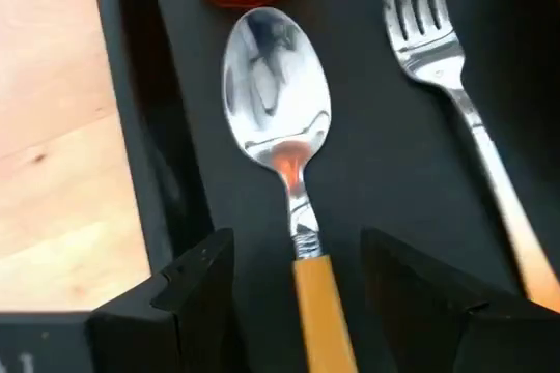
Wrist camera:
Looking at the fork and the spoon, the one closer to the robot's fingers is the spoon.
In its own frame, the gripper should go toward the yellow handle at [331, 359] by 1.3 cm right and 4.4 cm down.
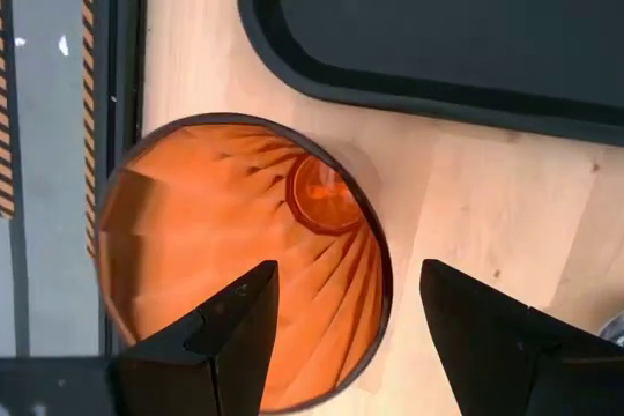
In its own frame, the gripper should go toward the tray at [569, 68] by 12.9 cm right and 6.0 cm up.
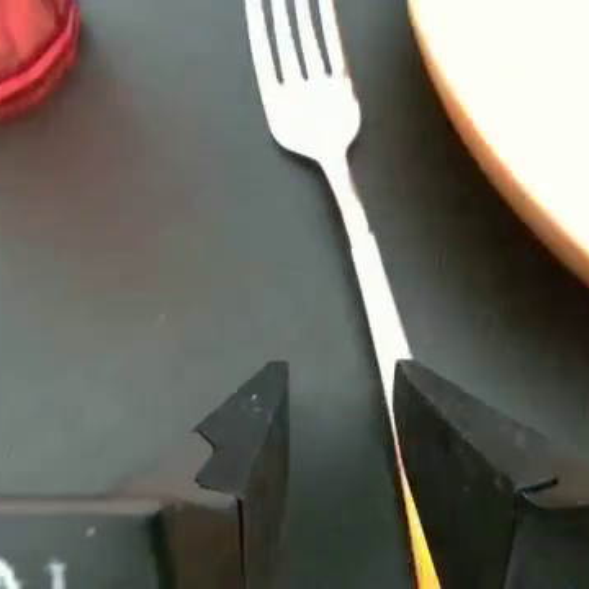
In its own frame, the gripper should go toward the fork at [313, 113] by 0.5 cm left and 5.4 cm up.
